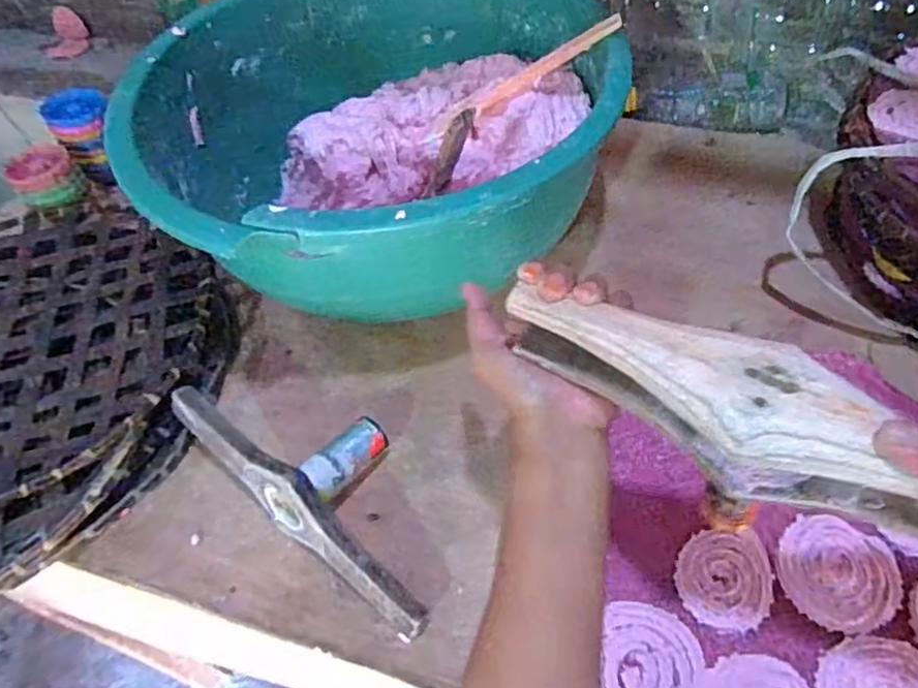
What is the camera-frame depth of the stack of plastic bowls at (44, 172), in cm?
71.6
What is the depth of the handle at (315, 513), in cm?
50.7
